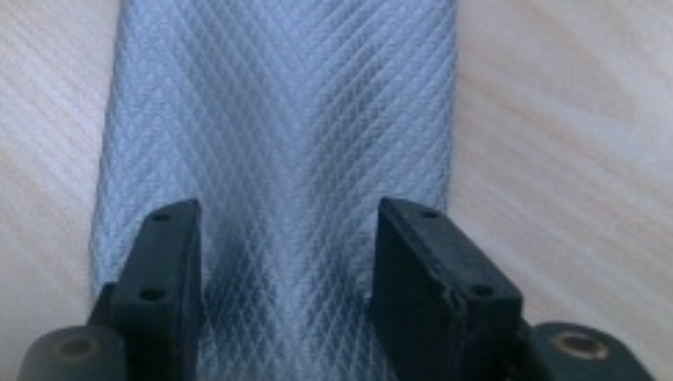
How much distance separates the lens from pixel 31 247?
4.35 inches

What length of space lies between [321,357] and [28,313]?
0.057 metres

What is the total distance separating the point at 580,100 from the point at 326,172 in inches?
2.87

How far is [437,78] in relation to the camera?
0.133 metres

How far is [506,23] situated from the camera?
0.155 metres

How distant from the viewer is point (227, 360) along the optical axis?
91 millimetres

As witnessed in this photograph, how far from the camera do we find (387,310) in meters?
0.092

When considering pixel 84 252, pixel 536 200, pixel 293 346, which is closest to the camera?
pixel 293 346

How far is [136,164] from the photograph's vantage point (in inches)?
4.37

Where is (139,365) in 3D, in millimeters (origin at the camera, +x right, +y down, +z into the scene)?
(-23, 20, 66)

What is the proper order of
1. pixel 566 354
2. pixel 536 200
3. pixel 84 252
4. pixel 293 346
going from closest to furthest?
pixel 566 354
pixel 293 346
pixel 84 252
pixel 536 200

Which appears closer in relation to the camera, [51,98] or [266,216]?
[266,216]

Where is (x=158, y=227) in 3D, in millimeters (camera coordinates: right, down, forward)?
(-25, 5, 83)

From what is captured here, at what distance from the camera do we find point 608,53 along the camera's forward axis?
6.14 inches

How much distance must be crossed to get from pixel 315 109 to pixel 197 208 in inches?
1.25

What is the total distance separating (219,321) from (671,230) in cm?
9.9

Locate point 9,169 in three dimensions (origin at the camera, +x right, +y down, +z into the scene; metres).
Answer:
(-0.068, -0.005, 0.116)

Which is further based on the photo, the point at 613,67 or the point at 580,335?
the point at 613,67

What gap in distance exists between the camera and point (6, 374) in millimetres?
100

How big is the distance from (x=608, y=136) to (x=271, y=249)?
87 millimetres

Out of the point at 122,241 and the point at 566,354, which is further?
the point at 122,241

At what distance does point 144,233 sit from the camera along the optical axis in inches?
3.21

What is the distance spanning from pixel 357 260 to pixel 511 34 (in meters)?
0.081
